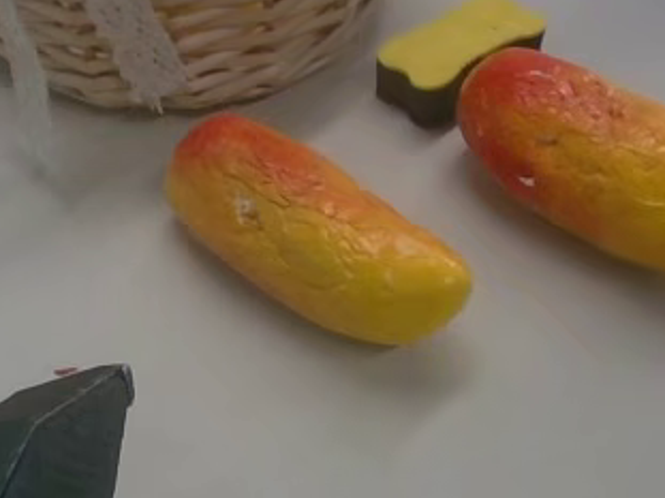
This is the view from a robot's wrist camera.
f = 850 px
<question>Tell me if the spot at <415, 92> is beyond 30 inches from the camera. (yes/no)</question>
<answer>no</answer>
<question>checking depth order, the mangoes at <313, 229> or the spot at <242, 58> nearer the camera?</question>
<answer>the mangoes at <313, 229></answer>
<question>If you stretched a string from the spot at <375, 120> straight to the mangoes at <313, 229>, how long would it be (inches)? A rough figure will do.</question>
<answer>4 inches</answer>
<question>Based on this photo, what's the distance between the spot at <144, 28> and the spot at <281, 413> (inches)? A rough figure will do.</question>
<answer>6 inches</answer>
